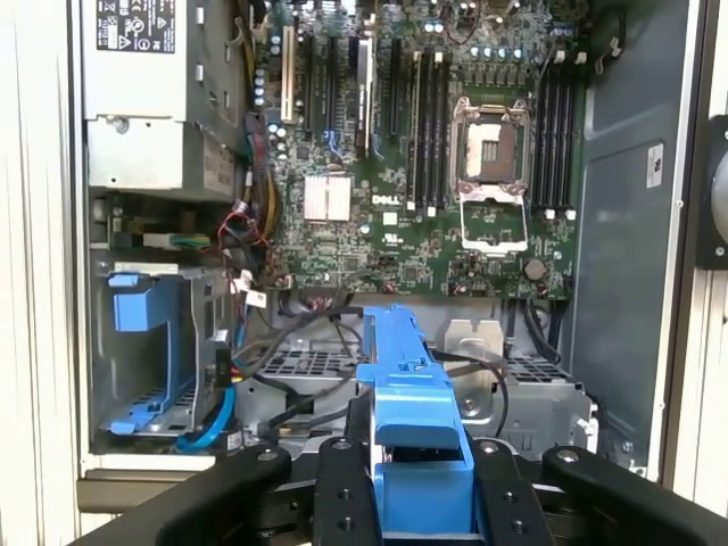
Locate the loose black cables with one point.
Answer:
(292, 329)

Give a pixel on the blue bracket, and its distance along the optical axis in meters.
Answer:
(412, 437), 0.103 meters

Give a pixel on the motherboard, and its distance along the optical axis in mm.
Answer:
(432,149), 441 mm

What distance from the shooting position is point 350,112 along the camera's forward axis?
44.2 cm

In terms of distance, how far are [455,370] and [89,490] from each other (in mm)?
279

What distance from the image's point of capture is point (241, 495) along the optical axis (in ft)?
0.315

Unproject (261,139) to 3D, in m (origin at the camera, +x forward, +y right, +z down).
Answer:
(0.373, -0.085, -0.116)

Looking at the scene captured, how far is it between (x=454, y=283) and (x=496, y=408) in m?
0.130

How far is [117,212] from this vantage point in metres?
0.330

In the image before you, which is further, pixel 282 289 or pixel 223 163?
pixel 282 289

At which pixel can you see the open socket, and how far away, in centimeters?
[491,171], 44.4 centimeters

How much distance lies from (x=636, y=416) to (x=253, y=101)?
43.0cm

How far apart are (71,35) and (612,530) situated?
0.374 meters

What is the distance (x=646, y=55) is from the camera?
13.70 inches

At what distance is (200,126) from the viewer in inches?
12.57

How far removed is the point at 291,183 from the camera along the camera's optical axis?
0.445 meters

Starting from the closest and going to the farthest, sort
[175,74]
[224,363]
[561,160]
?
[224,363] < [175,74] < [561,160]

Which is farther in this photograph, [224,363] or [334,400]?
[334,400]

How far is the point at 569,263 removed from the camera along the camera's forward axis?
46.0 centimetres

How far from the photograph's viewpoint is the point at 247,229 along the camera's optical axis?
1.304ft

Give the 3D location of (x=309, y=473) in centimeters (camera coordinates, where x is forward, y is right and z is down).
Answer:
(10.9, -1.3, 4.7)
